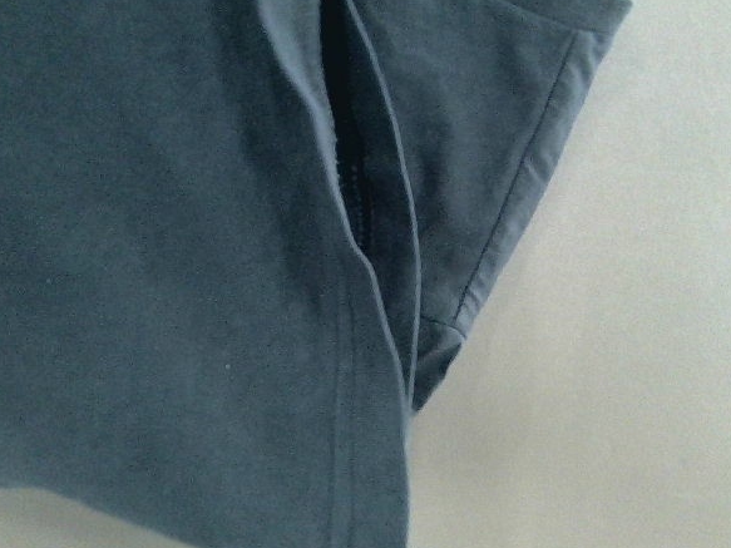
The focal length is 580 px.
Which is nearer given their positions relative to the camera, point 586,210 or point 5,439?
point 5,439

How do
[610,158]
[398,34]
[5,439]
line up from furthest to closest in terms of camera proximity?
[610,158] > [398,34] > [5,439]

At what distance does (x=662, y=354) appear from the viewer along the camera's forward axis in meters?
0.24

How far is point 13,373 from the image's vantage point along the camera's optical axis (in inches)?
6.98

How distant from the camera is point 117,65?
189 millimetres

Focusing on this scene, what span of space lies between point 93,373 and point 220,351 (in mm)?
39

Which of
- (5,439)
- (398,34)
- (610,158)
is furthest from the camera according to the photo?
(610,158)

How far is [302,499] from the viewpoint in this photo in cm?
18.4

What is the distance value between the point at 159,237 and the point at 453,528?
0.15 m

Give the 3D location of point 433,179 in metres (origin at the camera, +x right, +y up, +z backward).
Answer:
(0.025, 0.035, -0.214)

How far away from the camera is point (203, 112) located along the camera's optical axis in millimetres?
192

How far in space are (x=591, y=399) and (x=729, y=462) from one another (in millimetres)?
68

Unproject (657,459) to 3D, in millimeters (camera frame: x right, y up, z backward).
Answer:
(117, -74, -233)

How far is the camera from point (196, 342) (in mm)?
186

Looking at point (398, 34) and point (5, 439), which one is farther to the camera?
point (398, 34)

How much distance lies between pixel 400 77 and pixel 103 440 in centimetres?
16.0

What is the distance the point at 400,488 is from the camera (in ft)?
0.57

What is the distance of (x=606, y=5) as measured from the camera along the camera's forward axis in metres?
0.23

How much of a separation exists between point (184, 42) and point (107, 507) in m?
0.15

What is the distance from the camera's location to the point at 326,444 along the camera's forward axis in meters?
0.18

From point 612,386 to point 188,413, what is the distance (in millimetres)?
161

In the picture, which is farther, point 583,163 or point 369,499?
point 583,163

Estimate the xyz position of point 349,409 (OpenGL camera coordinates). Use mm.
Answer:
(-5, -43, -184)
